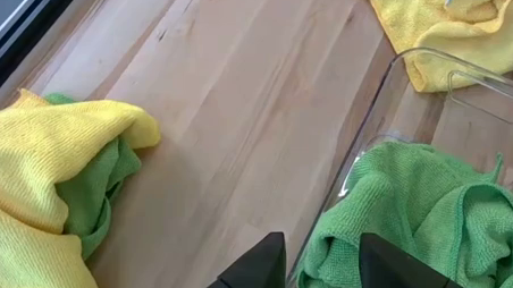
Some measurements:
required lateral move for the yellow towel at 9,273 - Left.
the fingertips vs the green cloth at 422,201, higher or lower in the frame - Lower.
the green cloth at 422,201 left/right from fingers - Right: 3.4 inches.
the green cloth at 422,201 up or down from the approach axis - Down.
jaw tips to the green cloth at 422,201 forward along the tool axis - 6.3 inches.
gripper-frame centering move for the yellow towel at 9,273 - Left: 7.9 inches; down: 3.2 inches.
